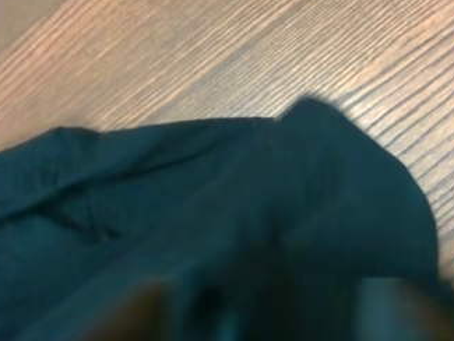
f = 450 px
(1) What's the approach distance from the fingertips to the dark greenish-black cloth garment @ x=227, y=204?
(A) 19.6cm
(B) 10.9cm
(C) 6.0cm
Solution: A
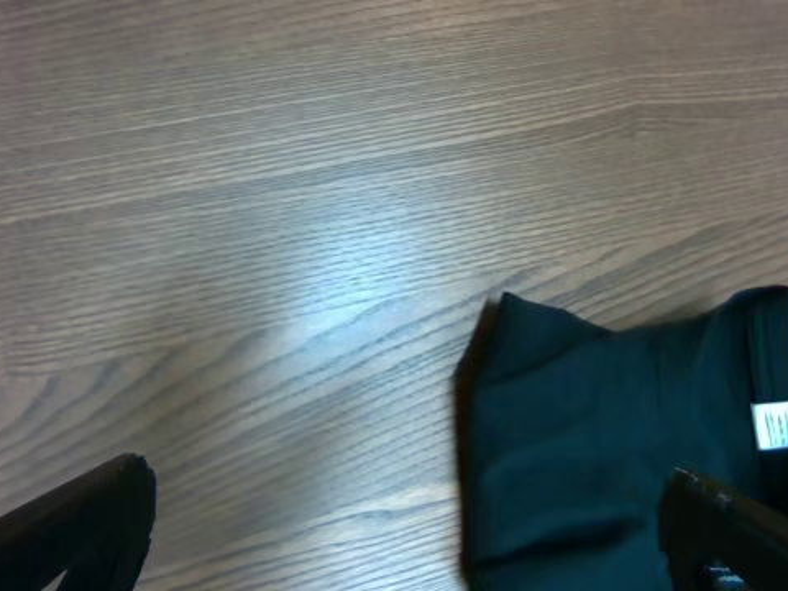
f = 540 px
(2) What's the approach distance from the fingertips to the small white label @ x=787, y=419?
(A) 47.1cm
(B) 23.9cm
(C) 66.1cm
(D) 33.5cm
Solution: B
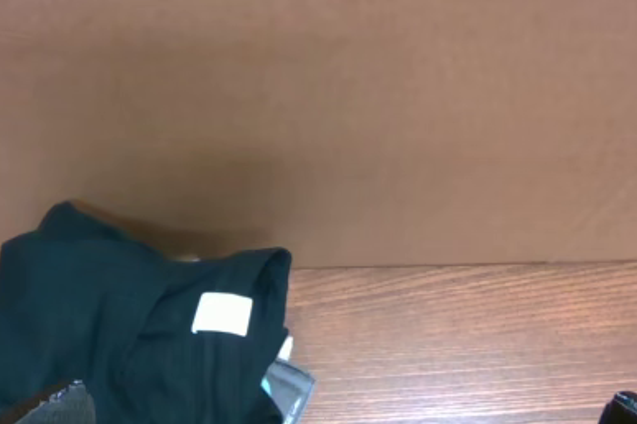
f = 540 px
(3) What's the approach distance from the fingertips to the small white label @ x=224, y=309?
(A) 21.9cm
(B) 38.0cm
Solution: A
